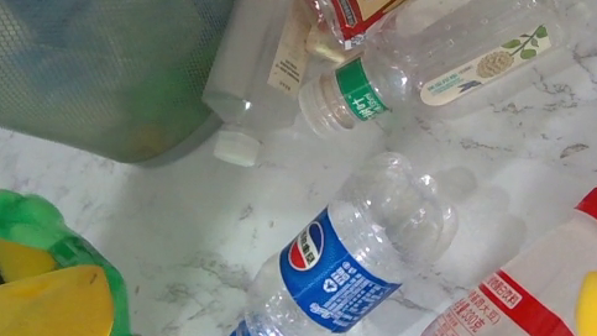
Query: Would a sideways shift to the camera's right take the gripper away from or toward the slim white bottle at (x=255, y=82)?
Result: Away from.
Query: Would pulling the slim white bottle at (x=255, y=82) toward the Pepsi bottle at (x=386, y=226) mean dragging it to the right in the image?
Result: Yes.
